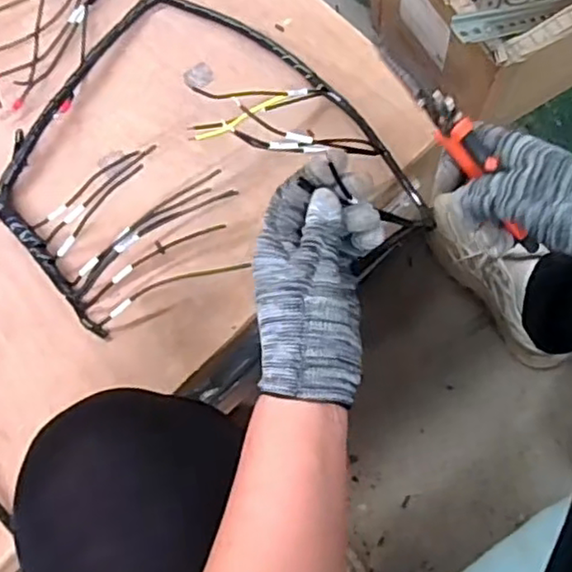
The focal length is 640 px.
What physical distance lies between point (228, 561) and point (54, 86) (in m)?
0.441

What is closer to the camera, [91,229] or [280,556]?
[280,556]

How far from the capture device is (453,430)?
0.790 m

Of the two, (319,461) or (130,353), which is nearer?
(319,461)

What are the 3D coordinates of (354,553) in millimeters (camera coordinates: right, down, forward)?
(83, 307, 767)

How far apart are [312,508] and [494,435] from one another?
49.4 centimetres

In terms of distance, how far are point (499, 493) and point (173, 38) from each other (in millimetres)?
614

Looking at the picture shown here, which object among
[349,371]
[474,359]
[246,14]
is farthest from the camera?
[474,359]

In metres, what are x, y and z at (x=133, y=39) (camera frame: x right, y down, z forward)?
(-0.138, -0.227, 0.597)

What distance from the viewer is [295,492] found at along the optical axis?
0.355 meters

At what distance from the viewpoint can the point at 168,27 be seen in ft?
1.945

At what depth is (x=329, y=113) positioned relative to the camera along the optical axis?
1.849 feet

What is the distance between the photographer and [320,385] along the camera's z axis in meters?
0.369

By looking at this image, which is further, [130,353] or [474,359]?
[474,359]

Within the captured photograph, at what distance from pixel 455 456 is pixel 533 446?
3.81 inches

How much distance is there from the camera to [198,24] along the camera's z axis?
0.588 meters

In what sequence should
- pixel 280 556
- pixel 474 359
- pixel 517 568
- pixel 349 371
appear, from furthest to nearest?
pixel 474 359
pixel 517 568
pixel 349 371
pixel 280 556

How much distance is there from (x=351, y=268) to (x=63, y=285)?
0.251 metres

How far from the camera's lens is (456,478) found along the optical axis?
77.3 centimetres

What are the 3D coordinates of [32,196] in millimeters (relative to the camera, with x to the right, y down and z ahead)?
(-213, -79, 580)

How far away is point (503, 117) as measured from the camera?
74.7 cm

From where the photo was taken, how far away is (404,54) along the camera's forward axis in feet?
2.735

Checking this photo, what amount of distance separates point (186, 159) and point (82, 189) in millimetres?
88
